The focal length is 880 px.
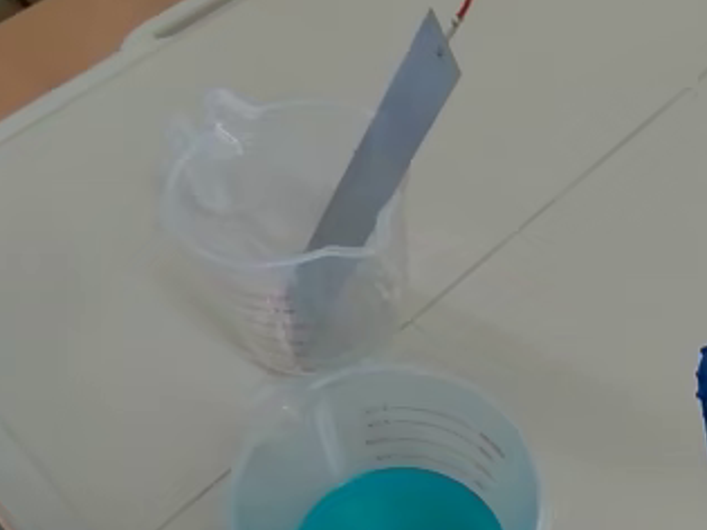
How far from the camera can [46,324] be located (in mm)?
419

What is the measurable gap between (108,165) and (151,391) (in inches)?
5.92

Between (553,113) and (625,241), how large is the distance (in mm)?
94

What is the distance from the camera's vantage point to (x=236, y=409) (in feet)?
1.230

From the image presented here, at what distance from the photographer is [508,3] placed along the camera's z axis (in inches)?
20.87

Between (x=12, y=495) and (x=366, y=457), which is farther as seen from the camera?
(x=12, y=495)

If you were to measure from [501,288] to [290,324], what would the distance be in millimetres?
106

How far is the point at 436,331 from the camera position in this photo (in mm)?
387

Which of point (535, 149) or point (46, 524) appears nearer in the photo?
point (46, 524)

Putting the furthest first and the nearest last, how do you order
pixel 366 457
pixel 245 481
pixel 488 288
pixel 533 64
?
1. pixel 533 64
2. pixel 488 288
3. pixel 366 457
4. pixel 245 481

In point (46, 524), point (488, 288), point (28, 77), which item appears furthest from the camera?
point (28, 77)

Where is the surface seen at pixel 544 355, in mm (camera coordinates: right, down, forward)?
(82, 39, 370)

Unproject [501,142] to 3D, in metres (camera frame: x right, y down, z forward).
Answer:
(0.077, -0.063, 0.456)

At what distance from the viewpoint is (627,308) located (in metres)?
0.379

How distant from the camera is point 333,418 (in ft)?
0.943

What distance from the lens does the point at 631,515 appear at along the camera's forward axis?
320mm

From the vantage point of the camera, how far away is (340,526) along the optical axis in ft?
1.013

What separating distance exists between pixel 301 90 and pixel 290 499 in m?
0.270

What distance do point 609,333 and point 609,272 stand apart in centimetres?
3.4

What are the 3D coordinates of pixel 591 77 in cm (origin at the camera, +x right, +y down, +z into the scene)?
(13.0, -10.2, 47.8)

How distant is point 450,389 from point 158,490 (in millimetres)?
146

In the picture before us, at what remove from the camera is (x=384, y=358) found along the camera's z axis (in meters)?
0.381

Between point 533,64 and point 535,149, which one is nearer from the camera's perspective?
point 535,149
